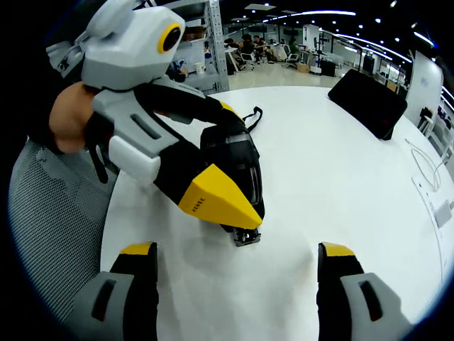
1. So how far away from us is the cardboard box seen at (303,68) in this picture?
Around 127.9 inches
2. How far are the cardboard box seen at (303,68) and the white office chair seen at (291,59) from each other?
Around 24.7 inches
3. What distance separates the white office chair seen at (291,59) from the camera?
Around 136.8 inches
